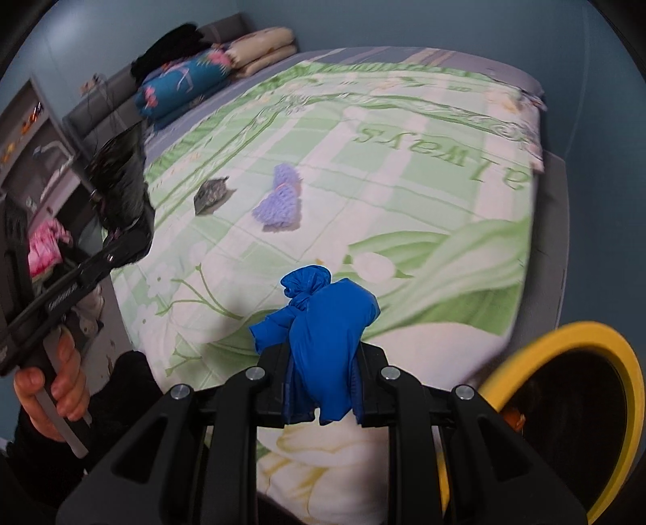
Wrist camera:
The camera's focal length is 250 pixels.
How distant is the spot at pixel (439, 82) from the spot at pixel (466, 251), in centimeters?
around 59.9 cm
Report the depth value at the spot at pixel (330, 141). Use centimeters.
around 46.5 cm
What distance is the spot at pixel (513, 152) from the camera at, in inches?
around 12.9 in
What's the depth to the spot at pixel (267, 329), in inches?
around 4.8 in
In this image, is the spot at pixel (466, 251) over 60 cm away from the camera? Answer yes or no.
no
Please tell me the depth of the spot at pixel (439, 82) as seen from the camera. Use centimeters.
around 52.4 cm
